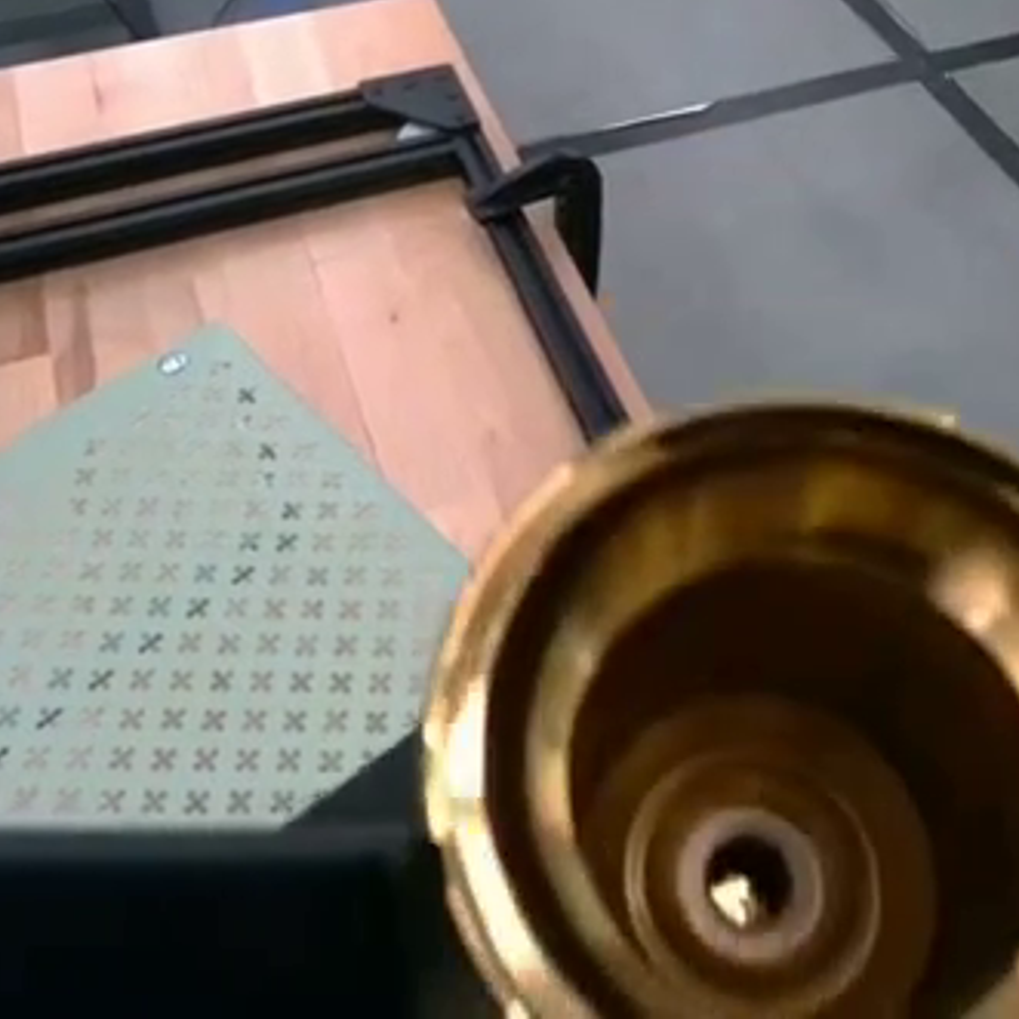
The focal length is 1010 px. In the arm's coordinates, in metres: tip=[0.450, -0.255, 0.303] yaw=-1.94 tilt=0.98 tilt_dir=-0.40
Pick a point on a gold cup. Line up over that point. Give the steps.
Gold cup: at (845, 777)
Spot straight below the gripper: (709, 635)
Error right in the image ≈ 0.009 m
Error up in the image ≈ -0.021 m
Image right, in the arm's axes = (cos(yaw), sin(yaw)) = (cos(-1.94), sin(-1.94)) = (-0.361, -0.933)
Image up, in the arm's axes = (-sin(yaw), cos(yaw)) = (0.933, -0.361)
Move = error right × image right + error up × image up = 0.009 × (-0.361, -0.933) + (-0.021) × (0.933, -0.361) = (-0.023, -0.001) m
Goal = tip + move = (0.450, -0.255) + (-0.023, -0.001) = (0.427, -0.256) m
Length of the move = √((-0.023)² + (-0.001)²) = 0.023 m
Lined up already (within 0.02 m)? 0.023 ≥ 0.02, so no
